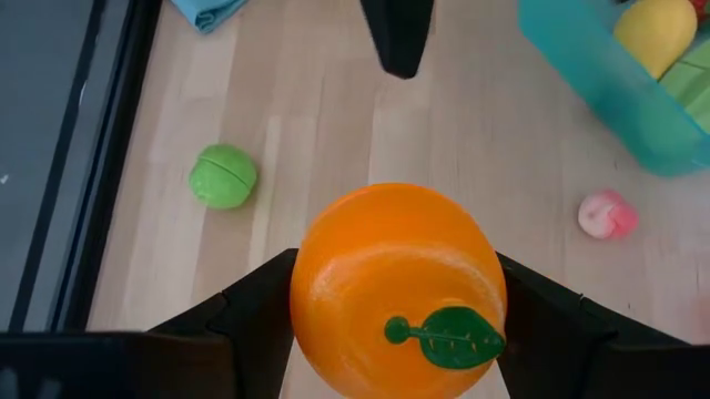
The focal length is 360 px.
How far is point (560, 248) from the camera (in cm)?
24.0
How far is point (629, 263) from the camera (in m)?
0.229
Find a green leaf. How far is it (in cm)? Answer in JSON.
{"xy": [462, 343], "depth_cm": 7.1}
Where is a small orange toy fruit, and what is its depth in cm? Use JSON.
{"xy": [397, 284], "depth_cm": 7.3}
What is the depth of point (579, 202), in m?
0.245
